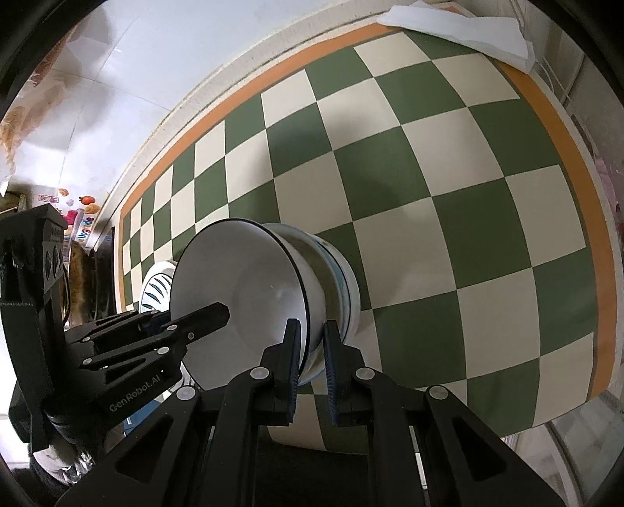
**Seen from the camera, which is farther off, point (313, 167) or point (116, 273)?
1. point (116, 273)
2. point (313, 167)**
1

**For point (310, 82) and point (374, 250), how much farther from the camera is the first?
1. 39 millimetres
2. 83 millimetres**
1

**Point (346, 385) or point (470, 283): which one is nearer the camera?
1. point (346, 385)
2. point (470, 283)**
1

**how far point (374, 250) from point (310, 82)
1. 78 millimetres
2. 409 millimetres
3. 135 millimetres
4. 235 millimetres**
4

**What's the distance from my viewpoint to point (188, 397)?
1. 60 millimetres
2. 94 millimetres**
1

